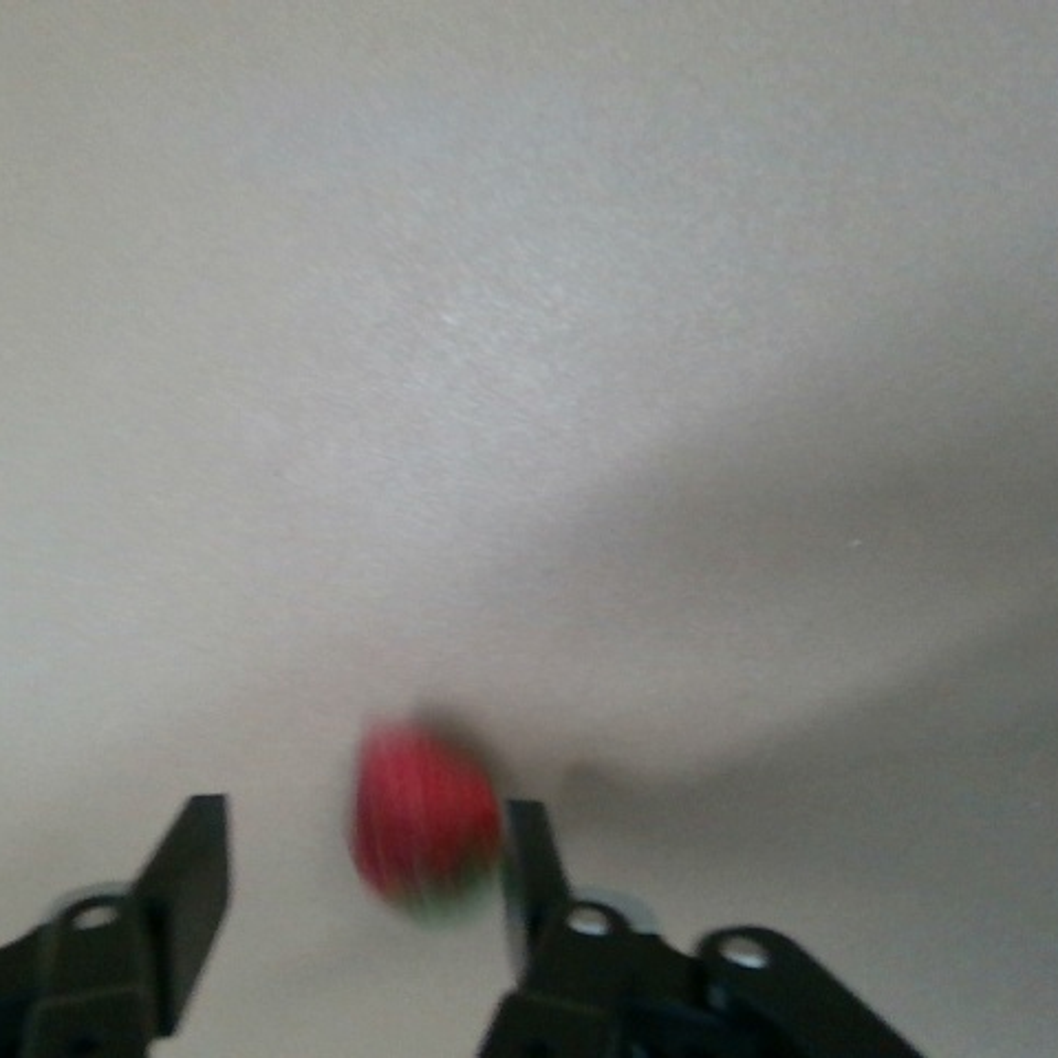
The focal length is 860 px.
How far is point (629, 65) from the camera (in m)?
0.162
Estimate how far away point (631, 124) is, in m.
0.163
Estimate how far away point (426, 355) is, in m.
0.184
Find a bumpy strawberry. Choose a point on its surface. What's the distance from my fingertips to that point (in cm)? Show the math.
Where the fingertips would meet: pixel (370, 843), depth ≈ 16.4 cm
Bumpy strawberry: pixel (428, 810), depth ≈ 18.2 cm
Ahead = object depth − fingertip depth = 18.2 − 16.4 = 1.8 cm
Right of the fingertips ≈ 1.1 cm
Down from the fingertips ≈ 0.0 cm
Total distance = √(ahead² + right² + down²) = √(1.8² + 1.1² + 0.0²) = 2.1 cm
